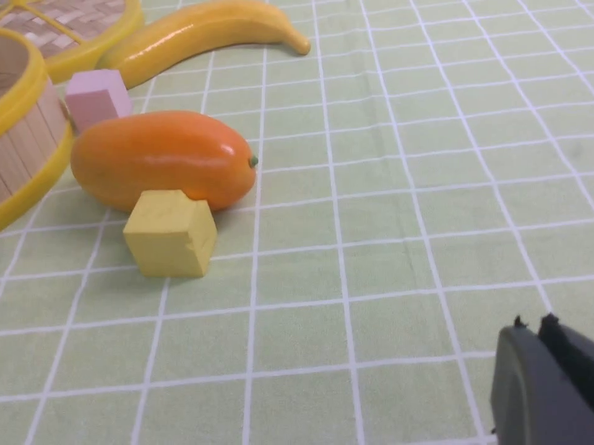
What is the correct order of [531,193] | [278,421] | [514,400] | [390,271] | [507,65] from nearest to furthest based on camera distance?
[514,400]
[278,421]
[390,271]
[531,193]
[507,65]

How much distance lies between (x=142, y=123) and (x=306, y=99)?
5.80 inches

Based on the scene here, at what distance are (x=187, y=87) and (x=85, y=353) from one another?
26.2 centimetres

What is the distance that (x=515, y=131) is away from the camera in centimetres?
36.5

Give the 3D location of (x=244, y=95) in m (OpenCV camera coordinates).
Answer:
(-0.042, -0.101, 0.448)

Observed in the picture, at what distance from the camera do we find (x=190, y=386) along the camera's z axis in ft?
0.832

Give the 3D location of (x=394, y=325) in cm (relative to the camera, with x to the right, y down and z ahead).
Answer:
(4.6, 4.9, 26.3)

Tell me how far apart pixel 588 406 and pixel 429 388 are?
160 mm

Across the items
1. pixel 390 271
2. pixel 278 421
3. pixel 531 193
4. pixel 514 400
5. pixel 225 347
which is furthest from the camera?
pixel 531 193

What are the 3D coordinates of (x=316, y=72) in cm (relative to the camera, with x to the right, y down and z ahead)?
(1.6, -12.3, 46.1)

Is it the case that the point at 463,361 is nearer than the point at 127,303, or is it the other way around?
the point at 463,361

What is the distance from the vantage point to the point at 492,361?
0.794 feet

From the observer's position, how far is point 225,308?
0.936 ft

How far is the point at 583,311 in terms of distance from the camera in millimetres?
255

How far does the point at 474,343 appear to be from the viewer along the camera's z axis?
250 millimetres

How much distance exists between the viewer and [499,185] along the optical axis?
0.327m

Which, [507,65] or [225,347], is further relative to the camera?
[507,65]

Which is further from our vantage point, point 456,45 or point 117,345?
point 456,45

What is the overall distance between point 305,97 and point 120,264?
19.7 cm

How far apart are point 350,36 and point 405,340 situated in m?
0.329

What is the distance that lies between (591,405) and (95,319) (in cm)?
25.7

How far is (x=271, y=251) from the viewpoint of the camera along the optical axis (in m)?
0.312

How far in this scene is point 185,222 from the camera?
0.287m
